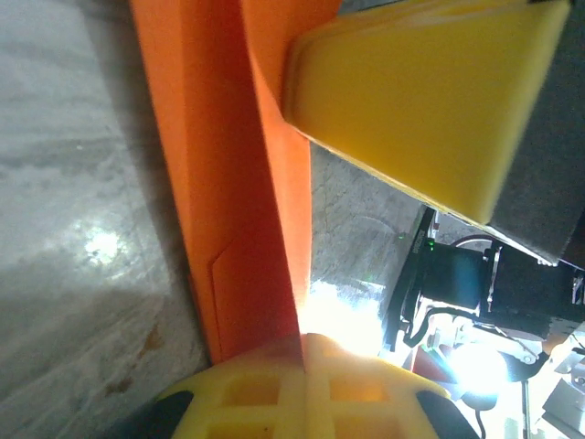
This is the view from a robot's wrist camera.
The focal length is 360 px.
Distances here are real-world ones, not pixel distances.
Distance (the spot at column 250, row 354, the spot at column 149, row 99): 6 cm
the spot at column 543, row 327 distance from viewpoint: 31 cm
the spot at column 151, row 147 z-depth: 5 cm
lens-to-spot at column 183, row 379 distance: 7 cm
